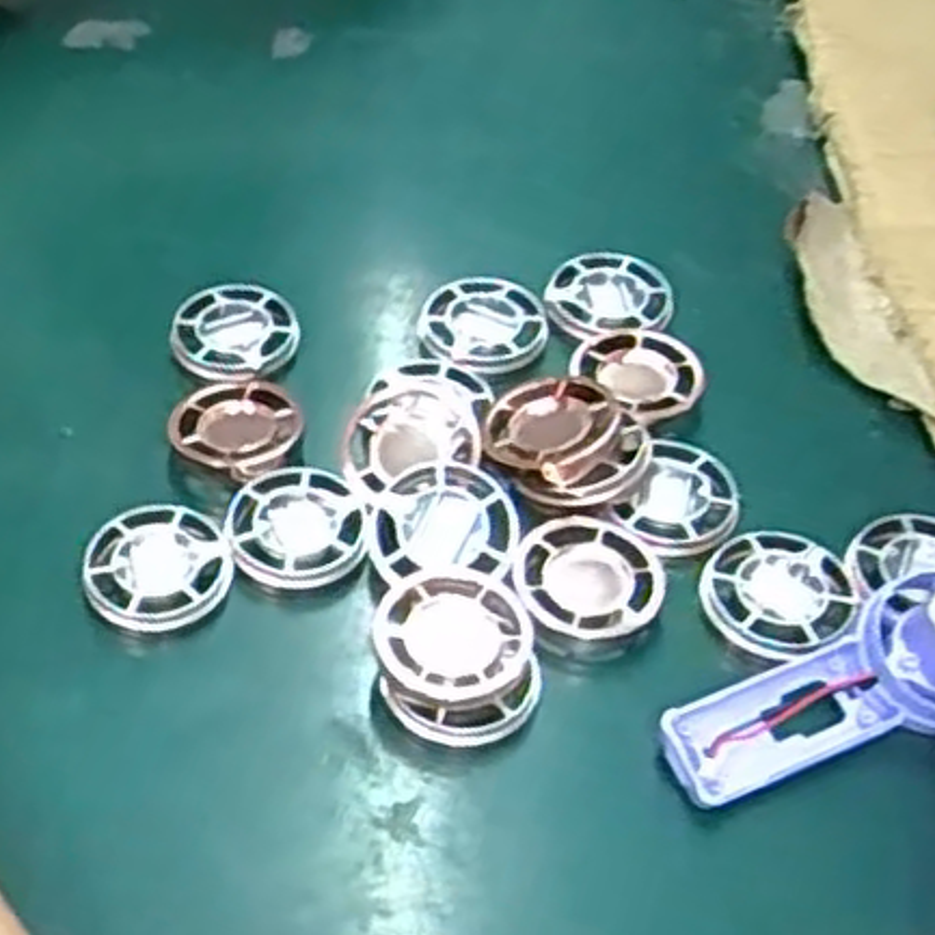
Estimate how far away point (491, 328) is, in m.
0.425
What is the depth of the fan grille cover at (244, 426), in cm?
40.2
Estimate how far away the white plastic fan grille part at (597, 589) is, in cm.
36.2
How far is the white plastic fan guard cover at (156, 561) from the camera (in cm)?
36.9
